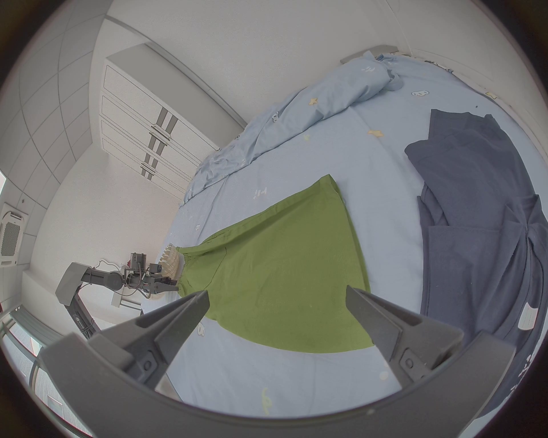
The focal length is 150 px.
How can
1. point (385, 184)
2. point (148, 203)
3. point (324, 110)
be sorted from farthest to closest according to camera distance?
1. point (148, 203)
2. point (324, 110)
3. point (385, 184)

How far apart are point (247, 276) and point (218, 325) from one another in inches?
6.06

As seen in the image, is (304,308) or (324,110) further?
(324,110)

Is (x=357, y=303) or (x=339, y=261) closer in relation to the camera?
(x=357, y=303)

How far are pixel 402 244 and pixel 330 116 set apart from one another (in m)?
0.443

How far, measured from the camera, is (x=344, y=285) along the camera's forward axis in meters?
0.171

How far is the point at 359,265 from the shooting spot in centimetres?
17.4

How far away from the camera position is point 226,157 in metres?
0.713

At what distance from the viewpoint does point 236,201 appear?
1.652ft

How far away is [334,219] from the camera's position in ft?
0.763

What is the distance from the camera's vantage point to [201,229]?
0.594 meters

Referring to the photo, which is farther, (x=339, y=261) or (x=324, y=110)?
(x=324, y=110)

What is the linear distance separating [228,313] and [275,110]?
0.729 meters

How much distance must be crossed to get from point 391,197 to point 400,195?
0.014 m

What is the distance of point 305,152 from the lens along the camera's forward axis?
0.389 m

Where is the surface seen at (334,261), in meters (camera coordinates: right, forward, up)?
(0.088, 0.199, -0.059)

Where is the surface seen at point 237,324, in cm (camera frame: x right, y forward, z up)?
(-5.9, 21.2, -17.4)

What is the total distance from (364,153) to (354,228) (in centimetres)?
16.5

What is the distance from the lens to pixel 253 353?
19.8cm

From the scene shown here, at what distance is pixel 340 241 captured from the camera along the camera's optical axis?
0.680 feet

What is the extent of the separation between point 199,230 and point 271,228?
0.449 m

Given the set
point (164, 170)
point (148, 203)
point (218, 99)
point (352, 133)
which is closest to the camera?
point (352, 133)

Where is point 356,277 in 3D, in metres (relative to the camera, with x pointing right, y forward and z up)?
(0.107, 0.168, -0.073)
